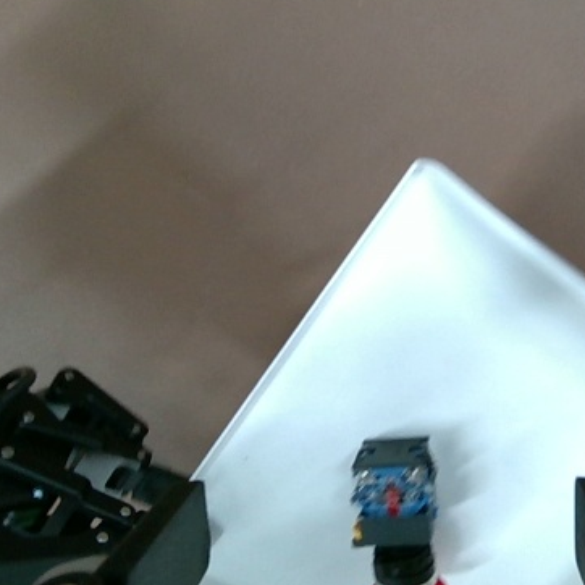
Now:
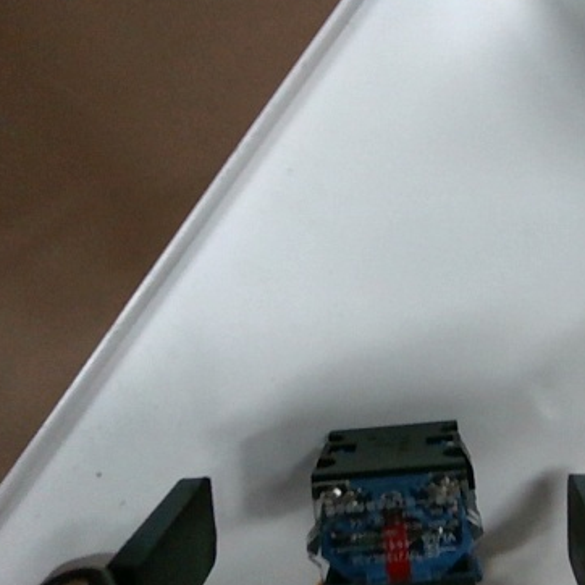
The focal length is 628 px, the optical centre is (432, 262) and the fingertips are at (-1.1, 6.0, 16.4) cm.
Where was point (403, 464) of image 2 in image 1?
[396, 461]
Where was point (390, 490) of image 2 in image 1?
[389, 473]
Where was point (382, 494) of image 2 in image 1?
[385, 475]
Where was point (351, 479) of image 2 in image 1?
[371, 467]
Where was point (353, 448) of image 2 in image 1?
[373, 451]
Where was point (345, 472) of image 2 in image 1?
[368, 464]
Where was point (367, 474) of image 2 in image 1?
[379, 465]
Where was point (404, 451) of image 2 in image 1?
[397, 455]
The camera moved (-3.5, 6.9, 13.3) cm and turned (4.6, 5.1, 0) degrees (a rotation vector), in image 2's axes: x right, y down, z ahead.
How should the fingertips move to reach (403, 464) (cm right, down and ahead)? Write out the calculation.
Same point in image 1: (396, 461)
Lens distortion: small
With the camera's turn undone = (396, 461) rotated by (-4.6, -5.1, 0) degrees = (338, 520)
Parallax in x = 338 - 403 = -65 px
Pixels from centre = 338 - 432 = -94 px
Depth = (focal length * move right - pixels from centre * move ahead) / parallax = (628 * (-3.5) - (-94) * 13.3) / (-65) = (-2198 - (-1250.2)) / (-65) = -947.8 / (-65) = 14.6 cm
Right of the camera = (x - centre x) * depth / focal length = (403 - 432) * 14.6 / 628 = -0.7 cm
Down from the camera = (y - centre y) * depth / focal length = (464 - 262) * 14.6 / 628 = 4.7 cm
From the fingertips = (right, down, depth) - fingertips = (-0.7, 4.7, 14.6) - (-1.1, 6.0, 16.4) = (0.4, -1.3, -1.8) cm
Is that point where the fingertips would close? maybe
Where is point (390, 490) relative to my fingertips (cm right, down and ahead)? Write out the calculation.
Same point in image 1: (389, 473)
Lens distortion: small
With the camera's turn undone = (389, 473) rotated by (-4.6, -5.1, 0) degrees = (330, 533)
Parallax in x = 330 - 390 = -60 px
Pixels from centre = 330 - 432 = -102 px
Depth = (focal length * move right - pixels from centre * move ahead) / parallax = (628 * (-3.5) - (-102) * 13.3) / (-60) = (-2198 - (-1356.6)) / (-60) = -841.4 / (-60) = 14.0 cm
Right of the camera = (x - centre x) * depth / focal length = (390 - 432) * 14.0 / 628 = -0.9 cm
Down from the camera = (y - centre y) * depth / focal length = (490 - 262) * 14.0 / 628 = 5.1 cm
From the fingertips = (right, down, depth) - fingertips = (-0.9, 5.1, 14.0) - (-1.1, 6.0, 16.4) = (0.2, -0.9, -2.4) cm
Is that point where the fingertips would close? maybe
